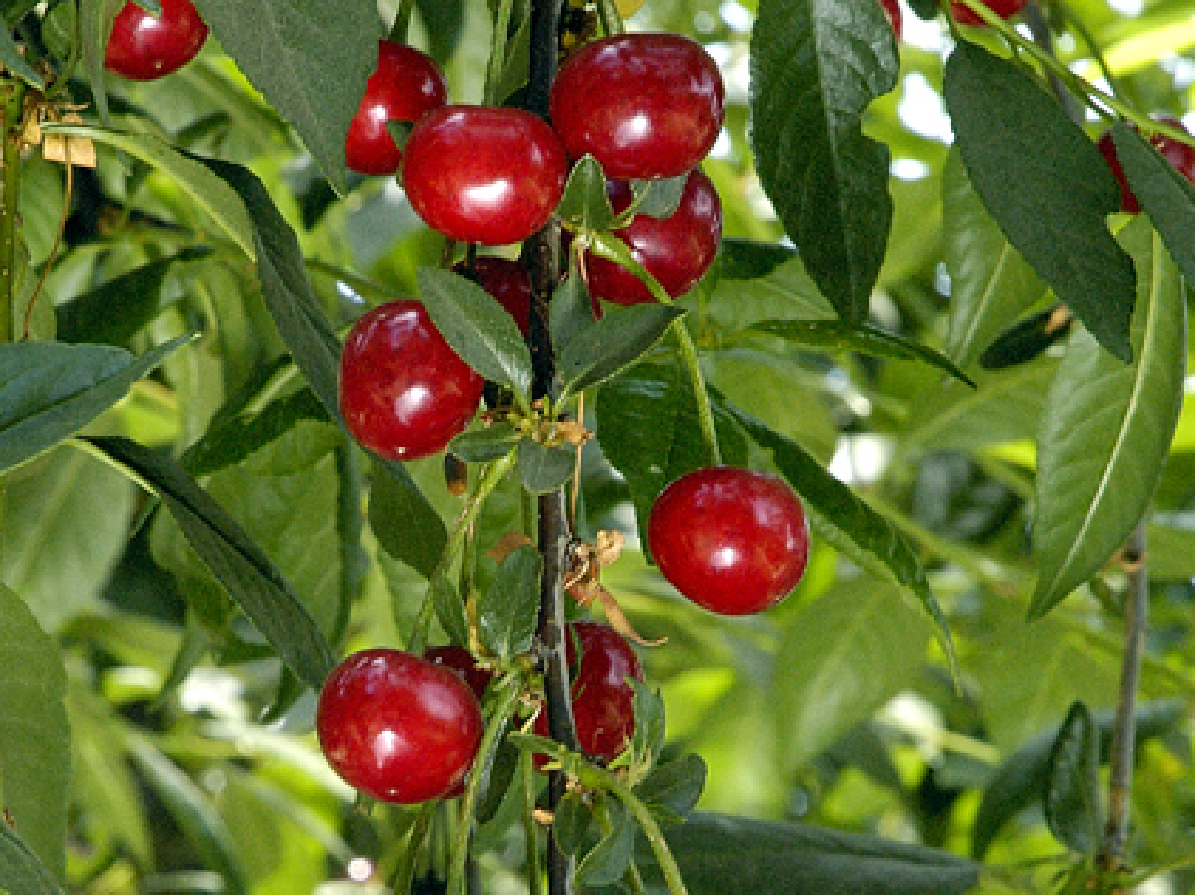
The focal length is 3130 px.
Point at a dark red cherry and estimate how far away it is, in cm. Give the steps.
Pixel: (403, 383)
Edges: (378, 304), (429, 454)
Size in pixels = sqrt((429 - 378)**2 + (454 - 304)**2) = 158 px
Real size ~ 1.9 cm
Depth = focal length * real size / size in pixels = 3130 * 1.9 / 158 = 37.6 cm
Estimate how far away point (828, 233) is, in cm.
43.5
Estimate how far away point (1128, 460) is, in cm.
45.7
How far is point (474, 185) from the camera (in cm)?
35.4
